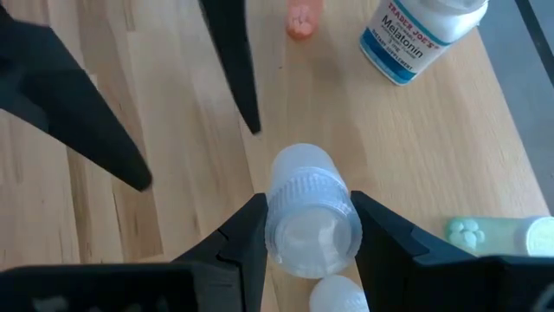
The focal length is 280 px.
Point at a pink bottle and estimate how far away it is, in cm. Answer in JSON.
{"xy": [310, 13], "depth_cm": 20.0}
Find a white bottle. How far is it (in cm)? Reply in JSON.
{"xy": [416, 27], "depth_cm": 15.2}
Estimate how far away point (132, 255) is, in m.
0.307
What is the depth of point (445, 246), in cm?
6.5
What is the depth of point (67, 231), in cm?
30.6
